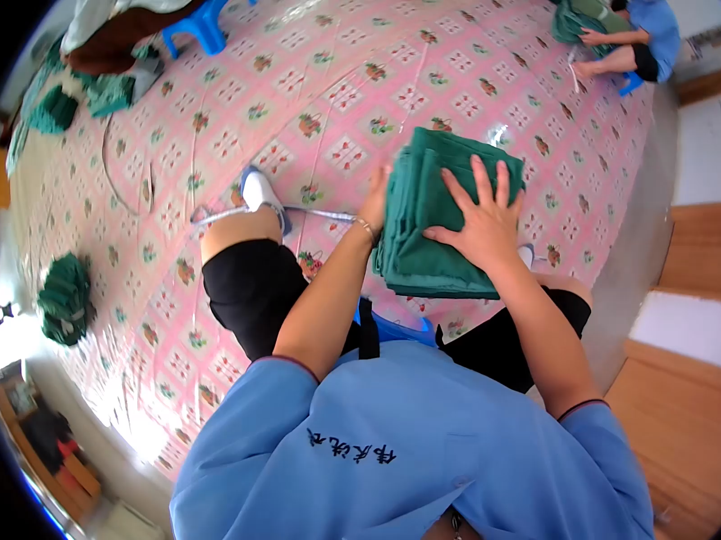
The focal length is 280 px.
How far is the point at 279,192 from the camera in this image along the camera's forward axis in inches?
29.93

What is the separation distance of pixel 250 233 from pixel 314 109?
1.947 feet

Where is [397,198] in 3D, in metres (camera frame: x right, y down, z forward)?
(0.050, -0.098, 0.369)

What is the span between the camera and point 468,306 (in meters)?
0.82

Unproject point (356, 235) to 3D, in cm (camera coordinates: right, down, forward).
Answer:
(-0.6, -4.7, 38.6)

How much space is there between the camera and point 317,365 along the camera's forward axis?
331 millimetres

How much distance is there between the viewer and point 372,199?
0.41 meters

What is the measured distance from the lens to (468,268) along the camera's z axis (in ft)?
1.21

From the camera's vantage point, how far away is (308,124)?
29.43 inches

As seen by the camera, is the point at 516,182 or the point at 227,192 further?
the point at 227,192

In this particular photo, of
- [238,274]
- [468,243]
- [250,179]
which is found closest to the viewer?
[238,274]

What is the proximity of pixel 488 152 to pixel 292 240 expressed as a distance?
1.878 feet

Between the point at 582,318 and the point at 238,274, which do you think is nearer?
the point at 238,274

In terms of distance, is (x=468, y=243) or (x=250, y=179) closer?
(x=468, y=243)

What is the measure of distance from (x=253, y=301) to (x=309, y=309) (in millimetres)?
74

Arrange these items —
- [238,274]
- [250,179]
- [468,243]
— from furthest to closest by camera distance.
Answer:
[250,179] → [468,243] → [238,274]

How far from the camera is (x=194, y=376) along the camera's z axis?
2.543ft

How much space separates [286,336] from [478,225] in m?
0.29

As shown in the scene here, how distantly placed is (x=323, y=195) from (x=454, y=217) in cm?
47.8

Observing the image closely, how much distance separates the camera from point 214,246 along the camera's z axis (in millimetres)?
322

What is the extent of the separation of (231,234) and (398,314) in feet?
1.90

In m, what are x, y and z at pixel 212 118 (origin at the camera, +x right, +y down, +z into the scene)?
(-0.509, -0.494, 0.727)

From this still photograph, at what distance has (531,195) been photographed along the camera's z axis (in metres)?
0.81
